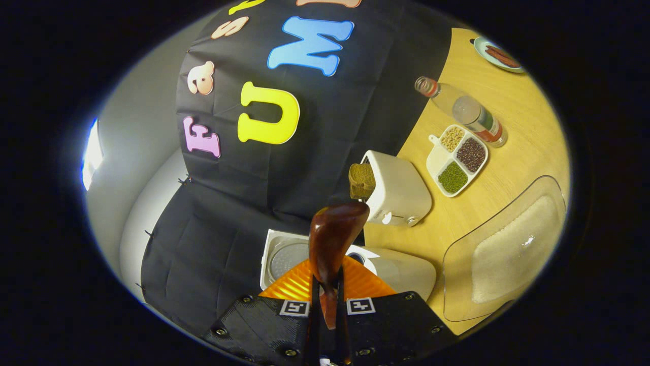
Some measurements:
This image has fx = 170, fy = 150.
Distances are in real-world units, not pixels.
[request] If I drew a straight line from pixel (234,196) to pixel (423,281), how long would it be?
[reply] 1.149 m.
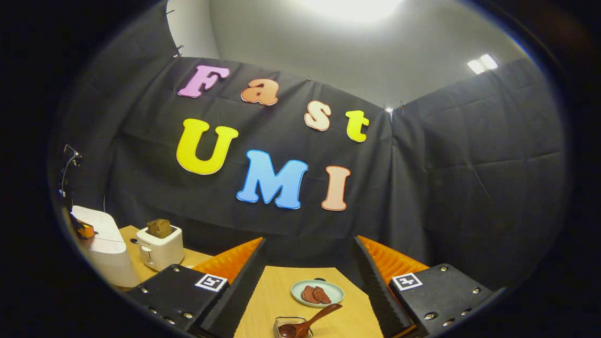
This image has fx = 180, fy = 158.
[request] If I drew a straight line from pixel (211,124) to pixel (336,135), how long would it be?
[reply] 0.748 m.
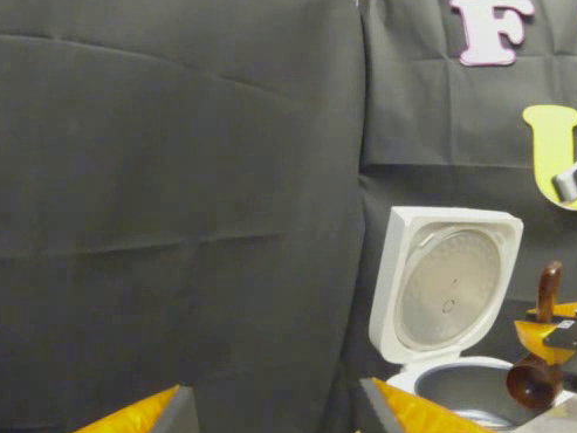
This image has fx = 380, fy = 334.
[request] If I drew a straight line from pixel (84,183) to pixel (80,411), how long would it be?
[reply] 0.494 m.
